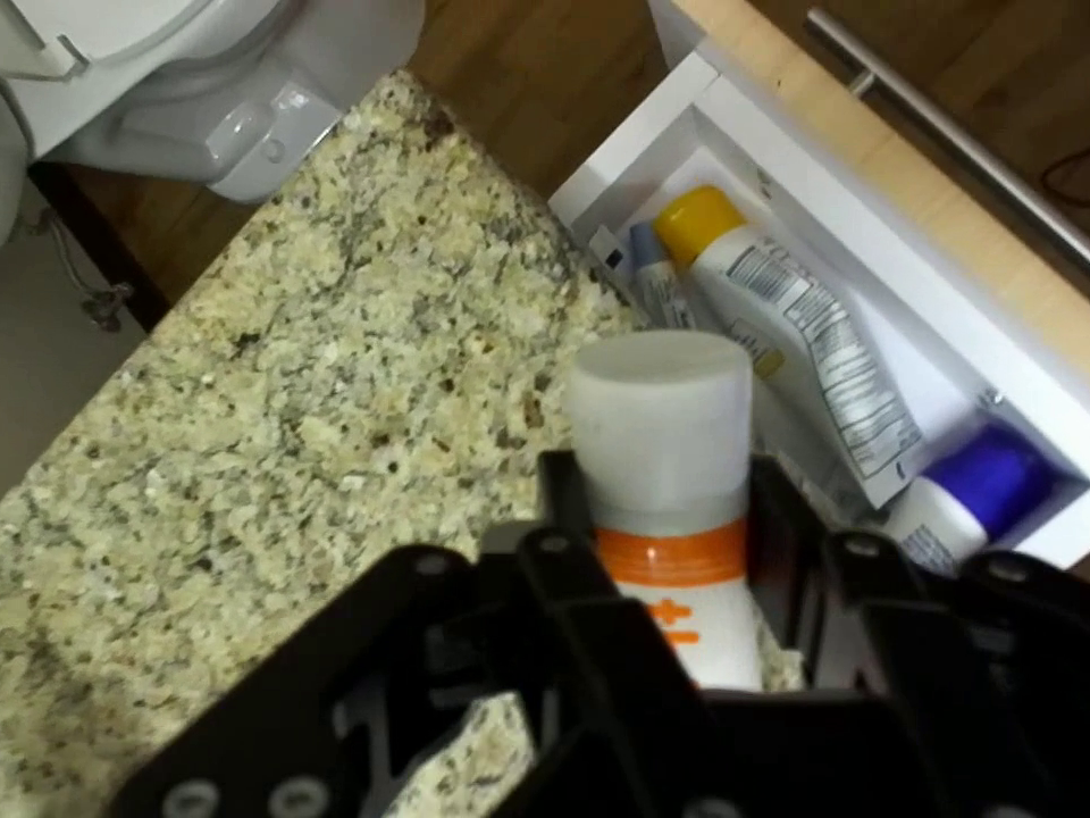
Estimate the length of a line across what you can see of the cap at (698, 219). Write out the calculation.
True size ≈ 3.5 cm
Edge pixels: (665, 245), (728, 197)
Size in the image = √((728 - 665)² + (245 - 197)²) = 79 px
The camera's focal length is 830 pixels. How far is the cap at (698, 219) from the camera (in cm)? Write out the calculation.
Distance from the camera = focal length · true size / size in the image = 830 · 3.5 / 79 = 36.8 cm
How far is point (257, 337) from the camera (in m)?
0.339
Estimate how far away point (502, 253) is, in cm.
30.8
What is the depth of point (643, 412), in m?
0.148
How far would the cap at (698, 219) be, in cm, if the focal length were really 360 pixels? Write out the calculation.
Distance from the camera = focal length · true size / size in the image = 360 · 3.5 / 79 = 15.9 cm
